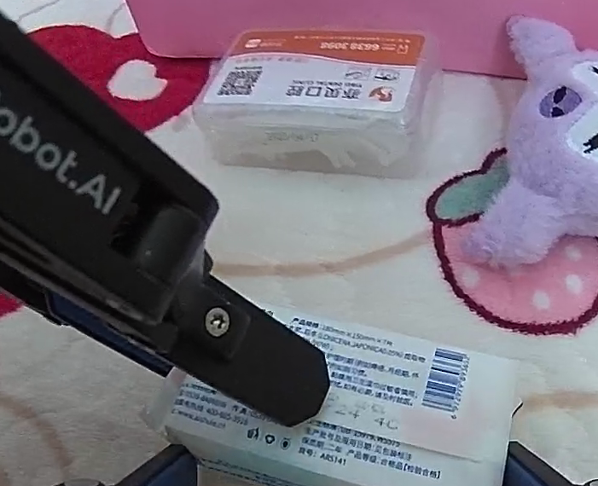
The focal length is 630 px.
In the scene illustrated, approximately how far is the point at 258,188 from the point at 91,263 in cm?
17.3

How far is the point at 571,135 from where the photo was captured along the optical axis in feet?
0.611

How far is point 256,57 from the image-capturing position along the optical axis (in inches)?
9.89

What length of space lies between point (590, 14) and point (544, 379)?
0.145 metres

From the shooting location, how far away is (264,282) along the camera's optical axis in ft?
0.690

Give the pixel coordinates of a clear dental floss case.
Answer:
(322, 106)

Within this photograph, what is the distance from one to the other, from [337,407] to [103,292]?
0.220 feet

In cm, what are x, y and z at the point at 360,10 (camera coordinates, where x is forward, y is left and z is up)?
(25.3, -2.4, 9.8)

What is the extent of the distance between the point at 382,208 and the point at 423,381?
105 millimetres

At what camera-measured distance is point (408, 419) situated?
12.4 cm

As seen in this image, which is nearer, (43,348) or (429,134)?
(43,348)

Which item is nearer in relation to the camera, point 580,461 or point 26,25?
point 580,461

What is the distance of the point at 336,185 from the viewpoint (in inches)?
9.29

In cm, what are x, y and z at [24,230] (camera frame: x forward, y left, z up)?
(6.6, 3.1, 0.2)

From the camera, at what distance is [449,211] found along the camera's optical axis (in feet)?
0.714

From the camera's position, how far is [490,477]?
115mm

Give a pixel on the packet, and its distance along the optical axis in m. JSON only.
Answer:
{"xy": [407, 430], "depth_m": 0.123}

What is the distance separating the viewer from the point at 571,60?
204mm

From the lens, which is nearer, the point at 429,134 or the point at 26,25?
the point at 429,134
